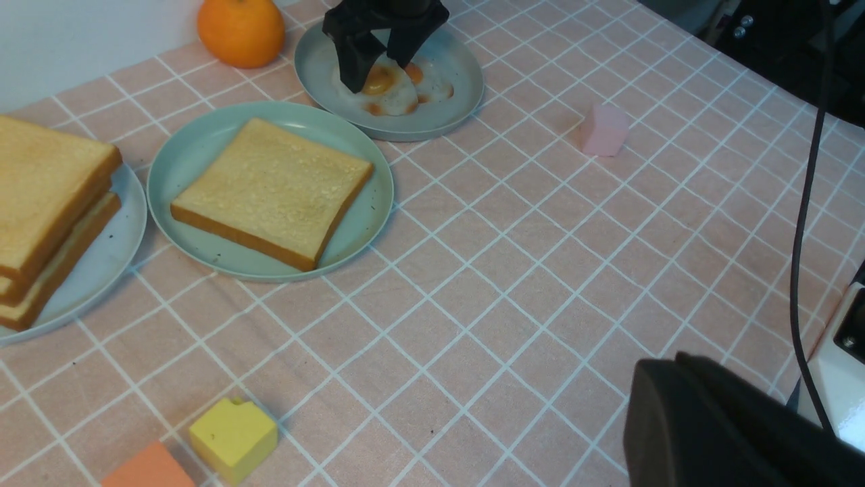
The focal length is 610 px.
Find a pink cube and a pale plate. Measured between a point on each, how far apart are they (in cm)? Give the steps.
Pink cube: pixel (605, 124), depth ≈ 58.3 cm
Pale plate: pixel (100, 268), depth ≈ 43.8 cm
Gap in the image plane ≈ 42.2 cm
Depth gap = 58.3 - 43.8 = 14.5 cm
Total distance = √(gap in the image plane² + depth gap²) = √(42.2² + 14.5²) = 44.6 cm
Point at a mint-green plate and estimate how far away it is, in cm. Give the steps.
Location: (196, 144)
Edges: (146, 191), (393, 191)
Size in pixels = 393 - 146 = 247 px
Real size ≈ 19.0 cm
Depth = focal length · real size / size in pixels = 610 · 19.0 / 247 = 46.9 cm
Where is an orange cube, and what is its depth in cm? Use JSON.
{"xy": [154, 465], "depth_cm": 33.4}
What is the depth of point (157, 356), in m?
0.408
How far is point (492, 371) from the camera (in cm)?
44.6
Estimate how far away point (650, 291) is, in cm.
51.7
